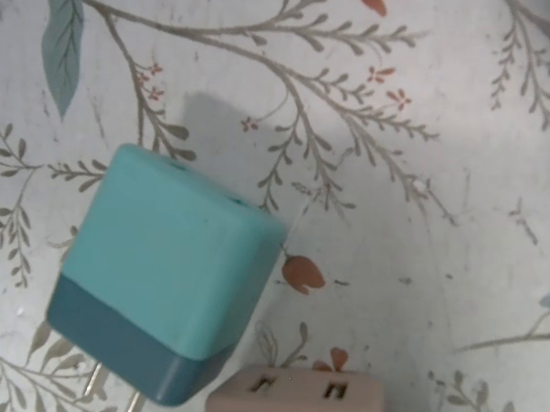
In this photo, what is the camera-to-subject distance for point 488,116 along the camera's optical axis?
0.089m

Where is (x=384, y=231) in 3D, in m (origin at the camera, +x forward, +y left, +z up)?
(0.096, -0.029, -0.006)

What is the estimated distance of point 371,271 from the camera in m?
0.096

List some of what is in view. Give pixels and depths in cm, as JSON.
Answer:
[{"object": "teal plug", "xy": [162, 266], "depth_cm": 8.5}]

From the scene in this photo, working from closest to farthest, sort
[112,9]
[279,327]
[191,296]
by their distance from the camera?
1. [191,296]
2. [279,327]
3. [112,9]

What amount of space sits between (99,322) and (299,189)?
0.185 ft

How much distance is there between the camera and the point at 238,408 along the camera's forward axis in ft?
0.254

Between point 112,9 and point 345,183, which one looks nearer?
point 345,183

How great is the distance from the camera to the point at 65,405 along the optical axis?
0.409 ft

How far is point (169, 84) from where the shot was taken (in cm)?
11.8

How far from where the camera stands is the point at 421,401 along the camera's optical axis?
0.090 meters

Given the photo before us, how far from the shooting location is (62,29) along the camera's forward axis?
0.131m

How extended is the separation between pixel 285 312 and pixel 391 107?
58 mm

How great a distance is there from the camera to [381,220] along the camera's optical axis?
0.096m

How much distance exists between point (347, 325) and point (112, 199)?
6.4 cm

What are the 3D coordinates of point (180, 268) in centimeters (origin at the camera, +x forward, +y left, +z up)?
(8.4, 2.0, -1.3)

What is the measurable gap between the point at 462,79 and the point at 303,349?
77mm

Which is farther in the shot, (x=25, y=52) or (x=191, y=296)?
(x=25, y=52)
